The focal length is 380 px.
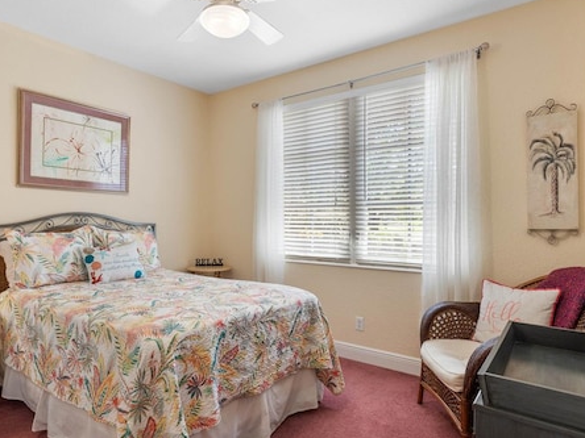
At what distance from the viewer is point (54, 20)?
2.78 metres

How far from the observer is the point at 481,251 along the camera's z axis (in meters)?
2.93

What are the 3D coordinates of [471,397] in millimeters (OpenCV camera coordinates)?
(912, 925, 2072)

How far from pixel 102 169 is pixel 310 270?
222 cm

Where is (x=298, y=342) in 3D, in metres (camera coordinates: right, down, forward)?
(0.03, 0.79, 2.47)

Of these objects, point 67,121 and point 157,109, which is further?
point 157,109

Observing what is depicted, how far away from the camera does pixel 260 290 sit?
2595 mm

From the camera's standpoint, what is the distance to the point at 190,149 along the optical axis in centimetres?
441

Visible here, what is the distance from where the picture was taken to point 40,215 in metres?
3.05

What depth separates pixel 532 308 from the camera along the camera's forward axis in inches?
92.9

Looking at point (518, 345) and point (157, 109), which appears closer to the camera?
point (518, 345)

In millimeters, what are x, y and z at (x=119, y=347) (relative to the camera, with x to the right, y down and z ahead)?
(-796, 589, 1693)

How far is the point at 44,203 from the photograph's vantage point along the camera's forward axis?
10.1ft

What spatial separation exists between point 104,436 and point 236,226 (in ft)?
9.13

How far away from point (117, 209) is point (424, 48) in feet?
10.2

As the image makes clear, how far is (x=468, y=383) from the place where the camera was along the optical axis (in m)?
2.05

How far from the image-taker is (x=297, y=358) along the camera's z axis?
8.01 ft

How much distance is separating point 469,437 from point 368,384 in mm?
986

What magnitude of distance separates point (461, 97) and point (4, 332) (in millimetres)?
3684

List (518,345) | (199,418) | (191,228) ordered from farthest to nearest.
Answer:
(191,228) → (199,418) → (518,345)

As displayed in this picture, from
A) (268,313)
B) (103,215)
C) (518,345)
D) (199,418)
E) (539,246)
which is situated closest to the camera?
(518,345)

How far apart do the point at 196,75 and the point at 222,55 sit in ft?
1.97

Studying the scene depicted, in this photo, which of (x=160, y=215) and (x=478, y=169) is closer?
(x=478, y=169)
